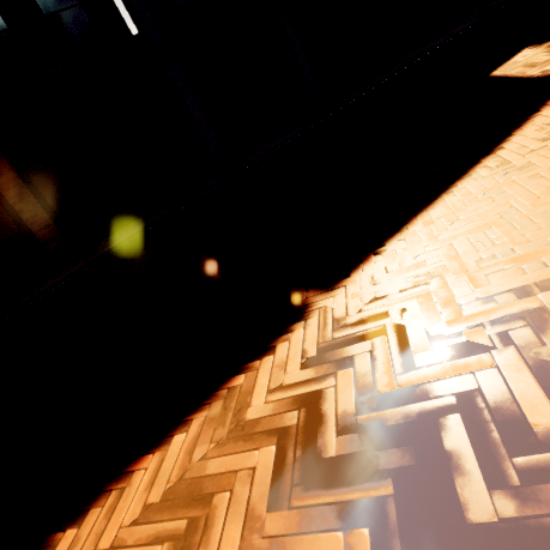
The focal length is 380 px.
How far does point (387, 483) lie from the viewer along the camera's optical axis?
119cm

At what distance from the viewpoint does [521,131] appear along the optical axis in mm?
3241

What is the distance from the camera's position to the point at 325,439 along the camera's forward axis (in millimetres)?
1444

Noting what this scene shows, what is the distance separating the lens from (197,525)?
1366 mm

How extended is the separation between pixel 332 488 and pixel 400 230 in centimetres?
188

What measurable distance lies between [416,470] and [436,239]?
1528 mm

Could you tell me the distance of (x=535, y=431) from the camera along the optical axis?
1.13 m

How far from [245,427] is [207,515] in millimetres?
395

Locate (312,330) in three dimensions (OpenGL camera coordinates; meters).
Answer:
(0.20, -0.31, -2.13)

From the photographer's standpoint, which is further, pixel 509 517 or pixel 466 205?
pixel 466 205

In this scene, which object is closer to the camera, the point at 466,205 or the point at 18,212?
the point at 466,205

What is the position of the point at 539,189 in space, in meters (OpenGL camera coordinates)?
(1.53, 0.49, -2.30)

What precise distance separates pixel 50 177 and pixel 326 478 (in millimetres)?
10332

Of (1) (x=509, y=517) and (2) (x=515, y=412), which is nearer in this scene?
(1) (x=509, y=517)

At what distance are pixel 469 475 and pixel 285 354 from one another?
3.52 feet

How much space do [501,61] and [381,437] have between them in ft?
22.8

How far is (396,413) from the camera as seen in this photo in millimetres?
1402

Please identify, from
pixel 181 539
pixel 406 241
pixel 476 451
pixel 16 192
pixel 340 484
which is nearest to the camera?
pixel 476 451

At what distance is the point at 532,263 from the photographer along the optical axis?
1780 mm

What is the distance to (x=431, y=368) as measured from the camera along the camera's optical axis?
1.51m

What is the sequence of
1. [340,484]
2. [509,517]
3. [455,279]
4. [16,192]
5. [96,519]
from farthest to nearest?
1. [16,192]
2. [455,279]
3. [96,519]
4. [340,484]
5. [509,517]

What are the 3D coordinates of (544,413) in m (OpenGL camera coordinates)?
(0.80, -0.42, -1.16)

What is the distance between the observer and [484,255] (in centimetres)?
199
